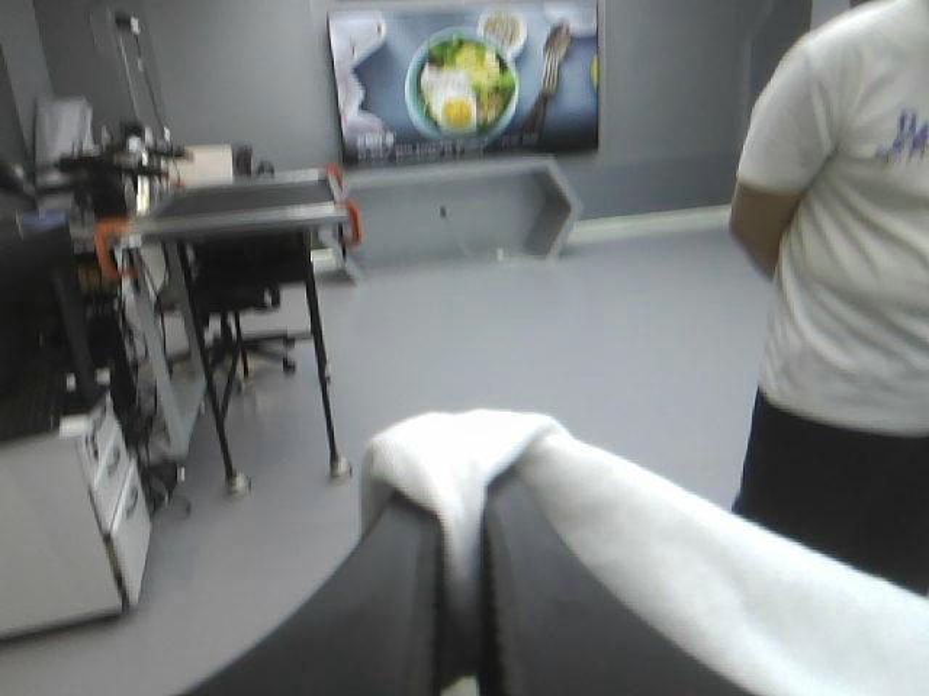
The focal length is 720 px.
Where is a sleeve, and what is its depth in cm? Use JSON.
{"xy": [791, 138], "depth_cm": 105.3}
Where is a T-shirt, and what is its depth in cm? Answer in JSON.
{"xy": [839, 119], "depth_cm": 100.8}
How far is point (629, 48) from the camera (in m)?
5.147
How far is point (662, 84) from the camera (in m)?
5.283
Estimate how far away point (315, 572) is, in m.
2.163
